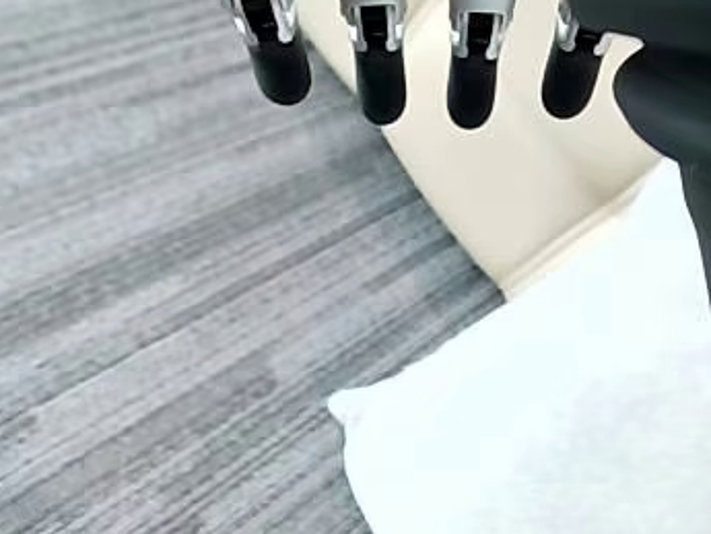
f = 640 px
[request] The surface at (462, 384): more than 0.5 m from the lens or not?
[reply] No.
